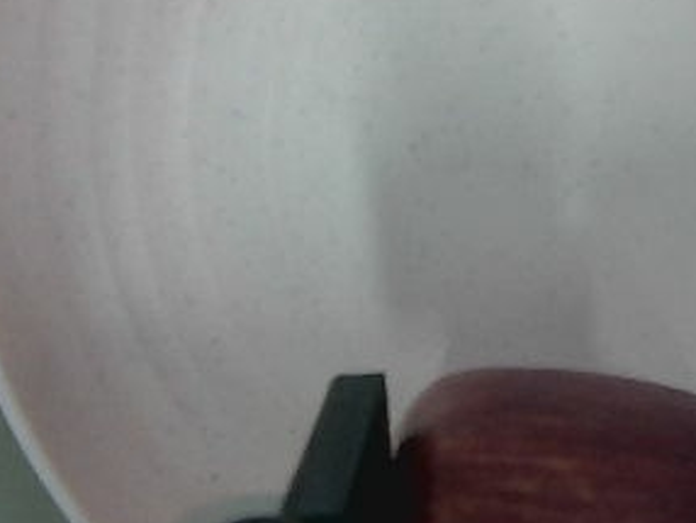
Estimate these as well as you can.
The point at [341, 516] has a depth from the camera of 11.9 cm.
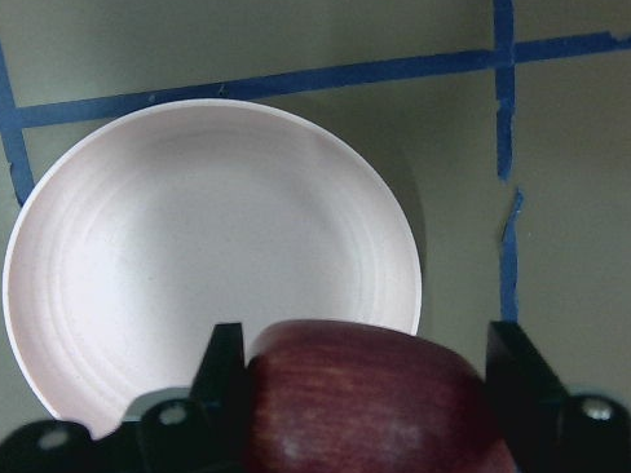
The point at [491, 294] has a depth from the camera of 33.3 cm.
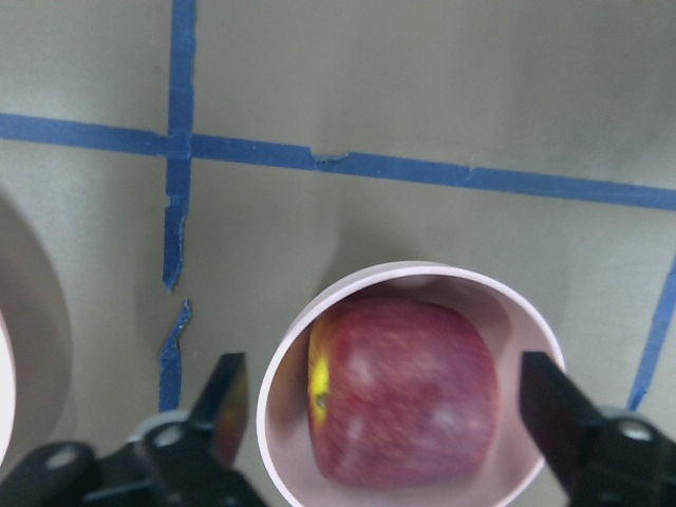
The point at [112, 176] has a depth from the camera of 20.5 cm.
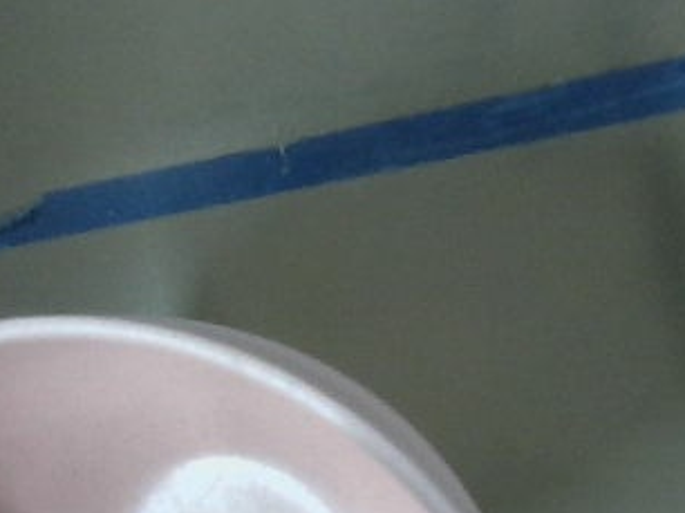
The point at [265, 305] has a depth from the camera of 22.1 cm.
